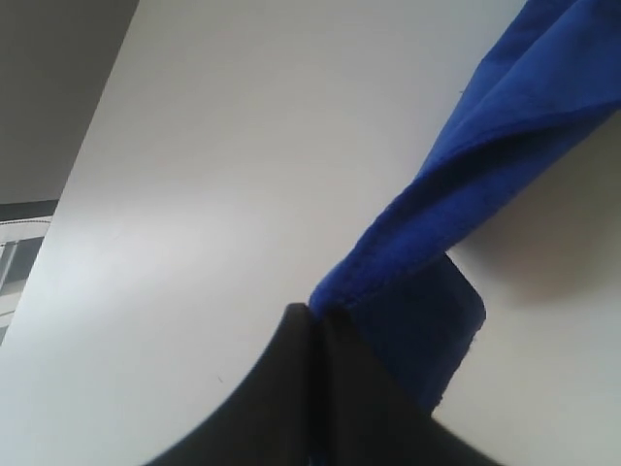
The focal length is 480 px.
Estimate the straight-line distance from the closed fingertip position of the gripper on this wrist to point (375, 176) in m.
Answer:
0.30

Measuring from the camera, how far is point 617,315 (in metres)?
0.34

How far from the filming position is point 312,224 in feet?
1.44

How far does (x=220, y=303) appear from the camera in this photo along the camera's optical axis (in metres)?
0.49

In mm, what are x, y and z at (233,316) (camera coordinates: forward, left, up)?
(487, 77, -107)

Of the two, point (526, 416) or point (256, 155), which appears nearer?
point (526, 416)

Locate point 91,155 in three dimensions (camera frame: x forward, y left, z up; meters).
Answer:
(0.572, 0.258, 0.066)

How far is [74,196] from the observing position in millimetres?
589

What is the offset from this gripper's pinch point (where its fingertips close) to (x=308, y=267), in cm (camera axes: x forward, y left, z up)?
(32.4, 0.2, -2.0)

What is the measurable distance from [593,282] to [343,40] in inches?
10.76

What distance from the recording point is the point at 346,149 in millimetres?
421

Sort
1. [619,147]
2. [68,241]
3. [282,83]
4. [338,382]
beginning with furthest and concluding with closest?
[68,241] → [282,83] → [619,147] → [338,382]

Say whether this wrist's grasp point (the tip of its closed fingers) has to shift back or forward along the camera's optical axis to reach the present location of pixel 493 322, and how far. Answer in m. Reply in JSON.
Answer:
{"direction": "forward", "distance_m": 0.254}

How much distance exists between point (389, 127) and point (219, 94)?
7.17 inches

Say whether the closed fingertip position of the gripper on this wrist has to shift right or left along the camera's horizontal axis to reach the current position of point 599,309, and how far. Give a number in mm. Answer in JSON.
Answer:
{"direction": "right", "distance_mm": 203}

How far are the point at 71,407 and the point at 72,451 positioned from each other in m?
0.06

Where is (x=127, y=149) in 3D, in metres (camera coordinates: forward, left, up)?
(0.544, 0.205, 0.070)

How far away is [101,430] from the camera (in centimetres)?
58.7

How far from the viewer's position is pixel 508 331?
1.209 ft

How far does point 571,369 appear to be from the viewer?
0.35 meters

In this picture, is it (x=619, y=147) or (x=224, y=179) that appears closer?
(x=619, y=147)

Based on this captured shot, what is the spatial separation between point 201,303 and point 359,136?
0.799ft

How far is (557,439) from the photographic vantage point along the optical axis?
35.7 cm

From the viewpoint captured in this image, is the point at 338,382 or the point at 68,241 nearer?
the point at 338,382

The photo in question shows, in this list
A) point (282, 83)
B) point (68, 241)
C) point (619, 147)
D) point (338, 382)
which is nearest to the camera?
point (338, 382)

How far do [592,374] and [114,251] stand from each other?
485 millimetres

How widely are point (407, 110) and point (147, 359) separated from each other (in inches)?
15.50
